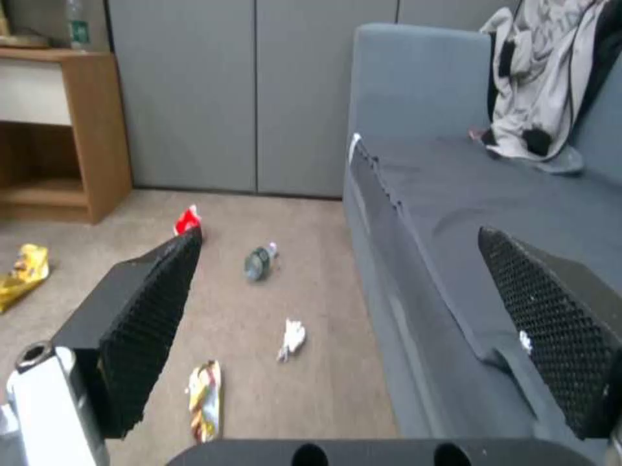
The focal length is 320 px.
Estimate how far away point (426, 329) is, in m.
0.424
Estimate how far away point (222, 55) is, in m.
1.276
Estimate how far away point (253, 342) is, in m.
0.758
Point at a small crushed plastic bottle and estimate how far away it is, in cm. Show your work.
Pixel: (260, 259)
Opposite edges: (248, 255), (270, 265)
Apparent size = √((270 − 248)² + (265 − 255)²) = 24 px
True size ≈ 7.4 cm
Depth = focal length × true size ÷ apparent size = 320 × 7.4 ÷ 24 = 98.7 cm
